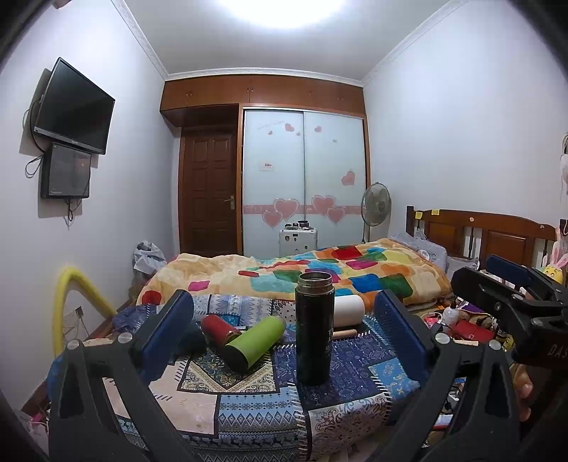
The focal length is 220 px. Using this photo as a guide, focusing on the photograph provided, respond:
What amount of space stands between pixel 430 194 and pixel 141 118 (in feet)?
9.055

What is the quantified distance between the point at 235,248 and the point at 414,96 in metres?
2.597

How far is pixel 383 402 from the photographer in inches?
9.89

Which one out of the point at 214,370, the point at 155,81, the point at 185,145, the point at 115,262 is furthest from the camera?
the point at 185,145

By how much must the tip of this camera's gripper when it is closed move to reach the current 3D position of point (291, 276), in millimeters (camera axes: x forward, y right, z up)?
(862, 35, -183)

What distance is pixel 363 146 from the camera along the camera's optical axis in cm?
244.0

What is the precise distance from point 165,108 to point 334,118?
2053 mm

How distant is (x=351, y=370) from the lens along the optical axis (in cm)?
34.9

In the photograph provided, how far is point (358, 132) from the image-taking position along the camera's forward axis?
2.411m

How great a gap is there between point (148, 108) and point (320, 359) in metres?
2.598

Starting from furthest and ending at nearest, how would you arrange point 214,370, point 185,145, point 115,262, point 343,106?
point 185,145
point 343,106
point 115,262
point 214,370

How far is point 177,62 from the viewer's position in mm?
1728

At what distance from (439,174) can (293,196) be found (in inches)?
60.46

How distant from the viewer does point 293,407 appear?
0.263m

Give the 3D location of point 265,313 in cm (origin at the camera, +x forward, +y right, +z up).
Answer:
(73.4, -6.7, -30.2)

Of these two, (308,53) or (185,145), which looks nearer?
(308,53)

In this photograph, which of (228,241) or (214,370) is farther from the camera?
(228,241)

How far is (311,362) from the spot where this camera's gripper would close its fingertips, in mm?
262

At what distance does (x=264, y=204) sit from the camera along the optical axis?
2383 millimetres

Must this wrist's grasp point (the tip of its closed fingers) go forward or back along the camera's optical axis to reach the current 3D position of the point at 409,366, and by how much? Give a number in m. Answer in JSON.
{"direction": "back", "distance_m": 0.062}

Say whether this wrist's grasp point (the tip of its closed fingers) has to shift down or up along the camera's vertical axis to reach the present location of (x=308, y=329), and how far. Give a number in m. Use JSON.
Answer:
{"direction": "down", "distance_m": 0.120}

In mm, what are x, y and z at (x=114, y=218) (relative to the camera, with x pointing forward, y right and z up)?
(1366, -1368, 82)

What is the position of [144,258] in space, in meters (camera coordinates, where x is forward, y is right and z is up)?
(1.614, -1.219, -0.255)

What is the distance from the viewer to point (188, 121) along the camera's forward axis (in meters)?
2.526

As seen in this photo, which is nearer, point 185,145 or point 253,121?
point 253,121

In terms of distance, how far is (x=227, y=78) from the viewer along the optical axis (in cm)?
210.7

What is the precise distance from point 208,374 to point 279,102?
2.581 metres
